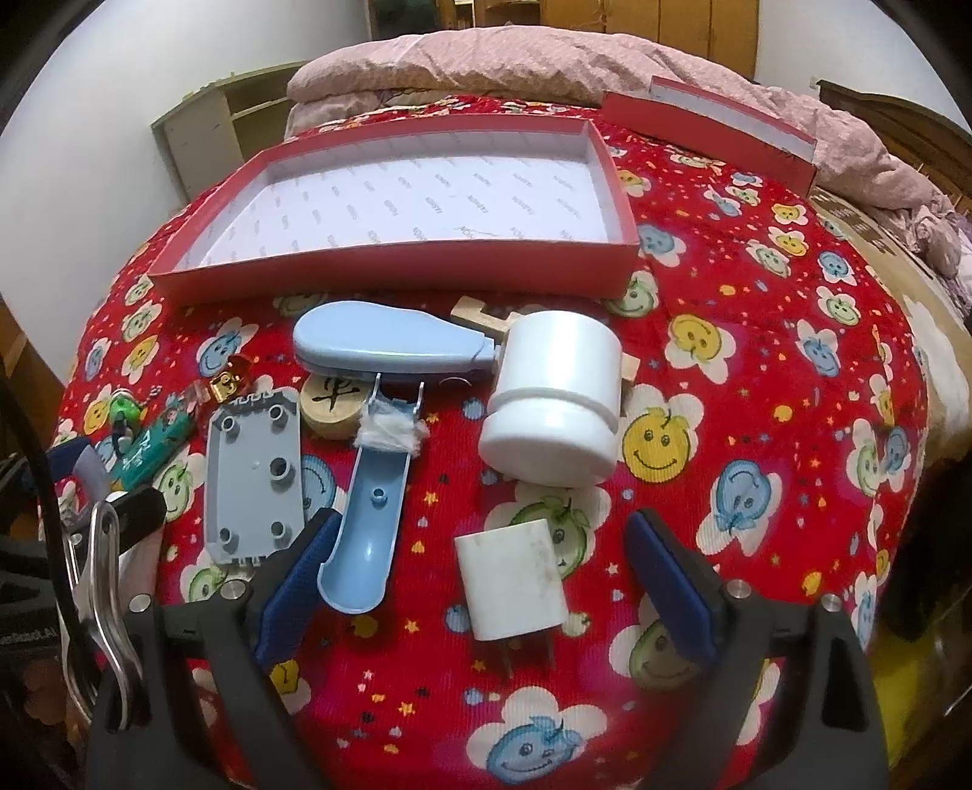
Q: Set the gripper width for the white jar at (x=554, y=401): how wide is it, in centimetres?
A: That'd be about 4 centimetres.
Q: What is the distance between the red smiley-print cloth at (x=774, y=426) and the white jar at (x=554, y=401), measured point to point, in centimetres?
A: approx 10 centimetres
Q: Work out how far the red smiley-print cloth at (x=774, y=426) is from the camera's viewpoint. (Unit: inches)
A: About 5 inches.
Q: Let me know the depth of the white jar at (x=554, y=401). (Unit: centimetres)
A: I'd estimate 10 centimetres.
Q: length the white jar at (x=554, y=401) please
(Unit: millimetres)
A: Roughly 53 millimetres at its longest.
